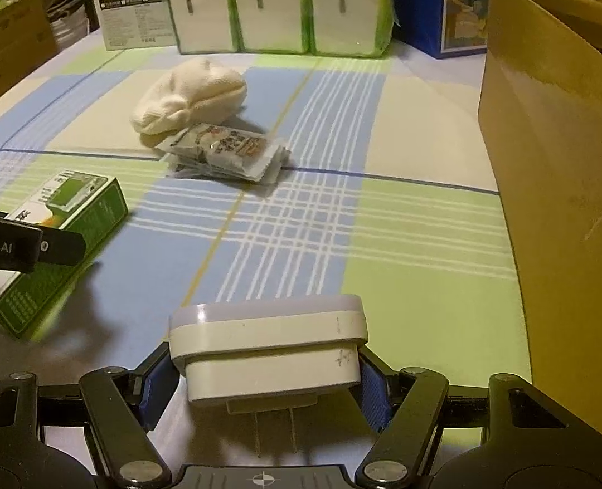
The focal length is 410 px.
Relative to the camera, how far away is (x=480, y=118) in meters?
0.317

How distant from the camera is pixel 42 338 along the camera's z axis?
0.618 ft

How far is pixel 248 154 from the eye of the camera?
266 mm

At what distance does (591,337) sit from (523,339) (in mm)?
68

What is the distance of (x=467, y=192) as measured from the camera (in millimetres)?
261

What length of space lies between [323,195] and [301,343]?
0.167m

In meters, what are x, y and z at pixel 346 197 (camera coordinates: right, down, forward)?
(0.029, -0.029, 0.262)

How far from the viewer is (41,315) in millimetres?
199

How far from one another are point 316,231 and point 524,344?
131 millimetres

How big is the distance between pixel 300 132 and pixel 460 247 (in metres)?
0.155

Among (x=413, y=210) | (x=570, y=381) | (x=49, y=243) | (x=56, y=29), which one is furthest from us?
(x=56, y=29)

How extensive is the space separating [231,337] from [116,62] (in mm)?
500

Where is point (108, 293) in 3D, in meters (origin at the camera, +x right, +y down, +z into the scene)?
(-0.105, 0.027, 0.212)

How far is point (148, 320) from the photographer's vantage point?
0.198 meters

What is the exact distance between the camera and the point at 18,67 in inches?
37.95

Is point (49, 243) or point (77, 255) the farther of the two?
point (77, 255)

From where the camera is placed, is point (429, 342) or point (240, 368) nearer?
point (240, 368)

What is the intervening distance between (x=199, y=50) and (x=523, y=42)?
1.242ft

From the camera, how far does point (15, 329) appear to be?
18.1 centimetres

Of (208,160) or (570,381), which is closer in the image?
(570,381)

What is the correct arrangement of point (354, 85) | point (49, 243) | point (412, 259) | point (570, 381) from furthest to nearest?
point (354, 85), point (412, 259), point (49, 243), point (570, 381)

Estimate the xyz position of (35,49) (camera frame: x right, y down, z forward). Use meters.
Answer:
(-0.834, -0.636, 1.036)

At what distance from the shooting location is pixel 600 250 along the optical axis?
117mm
